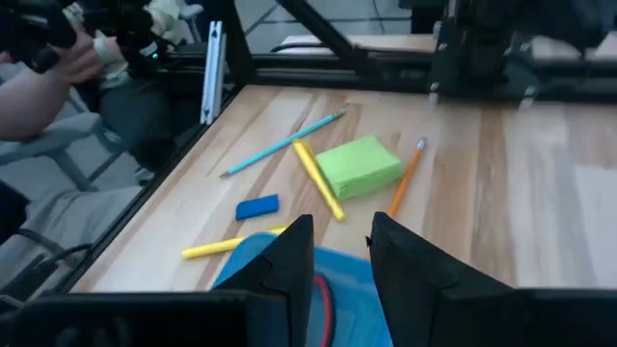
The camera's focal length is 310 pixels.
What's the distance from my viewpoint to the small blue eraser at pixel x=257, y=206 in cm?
The depth of the small blue eraser at pixel x=257, y=206 is 34.8 cm.
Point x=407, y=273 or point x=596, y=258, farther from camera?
Depth comparison of point x=407, y=273 and point x=596, y=258: the farther is point x=596, y=258.
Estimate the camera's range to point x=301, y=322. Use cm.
Point x=301, y=322 is at a depth of 7.5 cm.
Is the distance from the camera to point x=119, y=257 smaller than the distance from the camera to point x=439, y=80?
yes
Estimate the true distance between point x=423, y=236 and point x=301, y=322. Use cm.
The Euclidean distance from point x=423, y=236 to point x=301, y=322 measures 25.0 cm.
